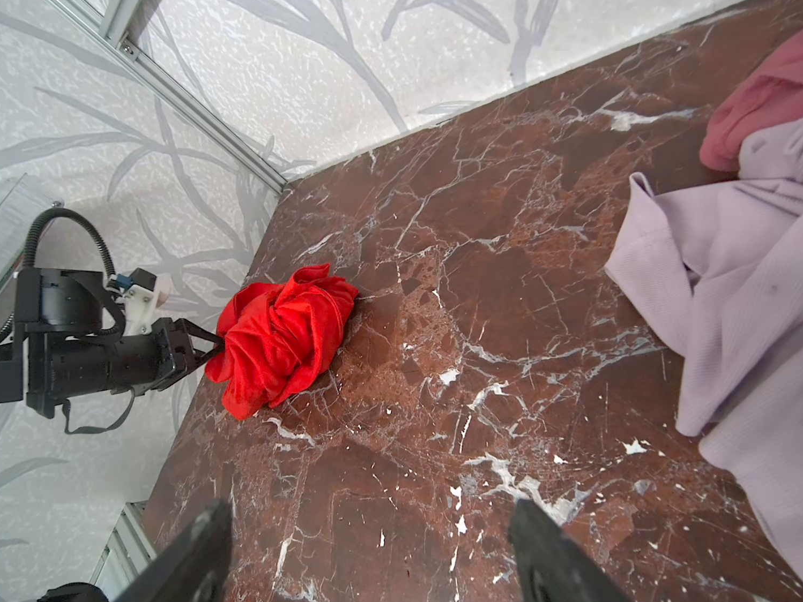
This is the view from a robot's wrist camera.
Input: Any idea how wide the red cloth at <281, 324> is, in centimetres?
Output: 23.9 centimetres
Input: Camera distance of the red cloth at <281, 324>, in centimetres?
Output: 44.7 centimetres
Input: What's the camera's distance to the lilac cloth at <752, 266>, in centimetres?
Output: 20.8 centimetres
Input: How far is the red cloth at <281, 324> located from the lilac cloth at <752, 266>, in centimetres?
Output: 40.8 centimetres
